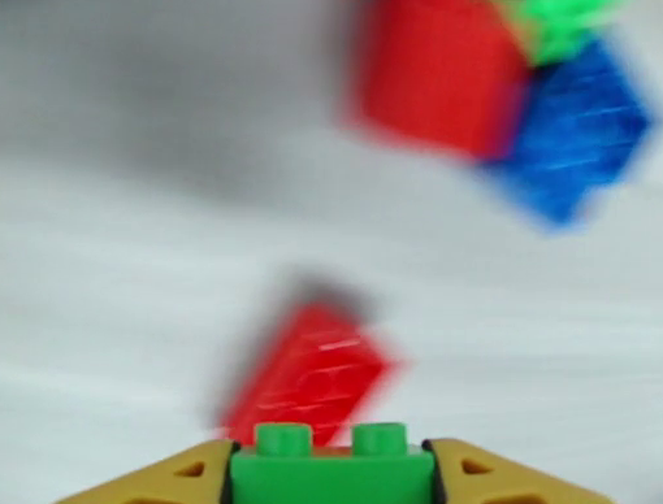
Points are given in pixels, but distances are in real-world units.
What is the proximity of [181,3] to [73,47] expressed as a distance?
0.032 metres

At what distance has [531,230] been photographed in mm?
194

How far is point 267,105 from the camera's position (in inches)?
5.91

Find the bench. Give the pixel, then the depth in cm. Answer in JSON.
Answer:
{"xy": [169, 253], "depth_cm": 15.6}

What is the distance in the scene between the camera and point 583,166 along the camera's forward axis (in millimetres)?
144

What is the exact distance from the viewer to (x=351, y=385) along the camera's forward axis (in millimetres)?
166

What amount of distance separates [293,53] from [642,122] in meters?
0.118

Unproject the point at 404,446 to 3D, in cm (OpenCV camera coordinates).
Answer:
(1.1, 3.0, 7.9)

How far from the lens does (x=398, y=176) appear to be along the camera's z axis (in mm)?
170

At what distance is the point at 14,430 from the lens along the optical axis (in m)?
0.160

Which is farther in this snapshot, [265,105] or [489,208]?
[489,208]

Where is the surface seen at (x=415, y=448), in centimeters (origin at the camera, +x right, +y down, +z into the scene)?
(1.3, 3.1, 8.1)

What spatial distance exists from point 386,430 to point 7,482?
17.0 centimetres

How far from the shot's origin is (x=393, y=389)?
0.654 feet

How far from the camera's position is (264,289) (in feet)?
0.556

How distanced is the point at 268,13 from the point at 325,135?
40mm

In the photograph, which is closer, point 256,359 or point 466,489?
point 466,489

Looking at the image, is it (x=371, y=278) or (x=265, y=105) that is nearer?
(x=265, y=105)
